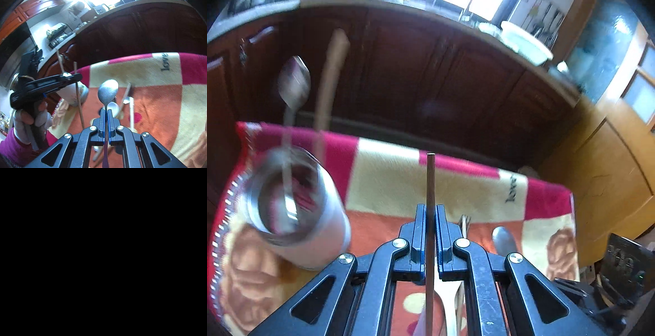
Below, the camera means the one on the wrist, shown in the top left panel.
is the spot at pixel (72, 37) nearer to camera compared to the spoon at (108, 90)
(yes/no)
no

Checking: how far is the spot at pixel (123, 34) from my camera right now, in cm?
Roughly 76.0 centimeters from the viewpoint.

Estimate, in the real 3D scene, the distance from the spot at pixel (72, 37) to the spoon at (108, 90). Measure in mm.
1095 millimeters or so.

